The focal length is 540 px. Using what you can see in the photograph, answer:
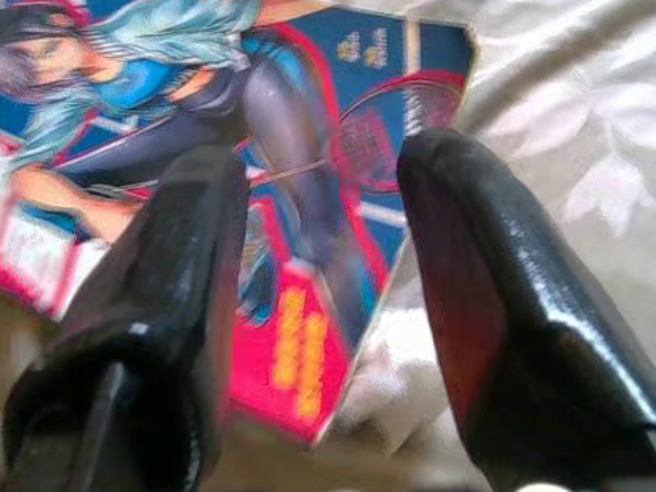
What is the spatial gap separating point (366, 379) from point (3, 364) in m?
0.128

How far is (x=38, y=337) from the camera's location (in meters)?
0.179

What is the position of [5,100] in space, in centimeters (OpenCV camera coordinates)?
(-13.0, -5.8, 20.7)

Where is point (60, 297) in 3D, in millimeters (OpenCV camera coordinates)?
(-88, 17, 173)

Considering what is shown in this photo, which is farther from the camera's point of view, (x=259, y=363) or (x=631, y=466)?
(x=259, y=363)

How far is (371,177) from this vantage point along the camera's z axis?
0.578 ft

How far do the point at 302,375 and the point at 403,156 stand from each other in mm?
77

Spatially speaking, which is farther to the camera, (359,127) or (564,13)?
(564,13)

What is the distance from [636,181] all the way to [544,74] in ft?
0.177

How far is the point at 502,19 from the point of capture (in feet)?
0.712

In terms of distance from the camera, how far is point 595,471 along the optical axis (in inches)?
2.68

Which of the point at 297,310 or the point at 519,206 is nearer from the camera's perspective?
the point at 519,206

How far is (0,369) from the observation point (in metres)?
0.185

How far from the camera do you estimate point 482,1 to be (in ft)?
0.723

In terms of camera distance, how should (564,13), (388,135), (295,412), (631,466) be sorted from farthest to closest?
(564,13) > (388,135) > (295,412) > (631,466)

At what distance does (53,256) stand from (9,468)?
0.132 m

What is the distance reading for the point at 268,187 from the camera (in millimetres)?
180

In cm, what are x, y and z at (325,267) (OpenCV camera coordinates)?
(-0.1, 0.7, 16.8)

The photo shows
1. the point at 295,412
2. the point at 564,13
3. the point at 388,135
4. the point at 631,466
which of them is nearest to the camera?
the point at 631,466

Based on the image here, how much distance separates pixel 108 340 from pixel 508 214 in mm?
52

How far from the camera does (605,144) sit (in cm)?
19.3

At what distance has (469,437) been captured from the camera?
8.6 cm

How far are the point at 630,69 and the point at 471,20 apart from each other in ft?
0.211
